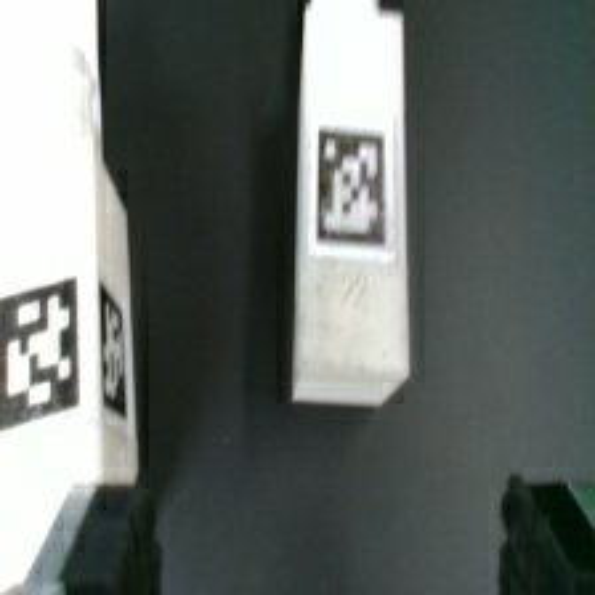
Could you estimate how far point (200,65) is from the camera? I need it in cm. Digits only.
15.2
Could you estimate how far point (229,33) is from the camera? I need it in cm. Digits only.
15.4
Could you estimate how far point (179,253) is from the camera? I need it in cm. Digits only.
14.2
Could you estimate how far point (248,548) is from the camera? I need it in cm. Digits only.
13.1
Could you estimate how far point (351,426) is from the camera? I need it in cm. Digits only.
13.9
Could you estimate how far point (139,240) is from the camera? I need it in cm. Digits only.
14.2
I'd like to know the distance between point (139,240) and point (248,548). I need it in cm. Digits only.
6.8
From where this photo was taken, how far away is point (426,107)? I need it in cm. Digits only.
15.6
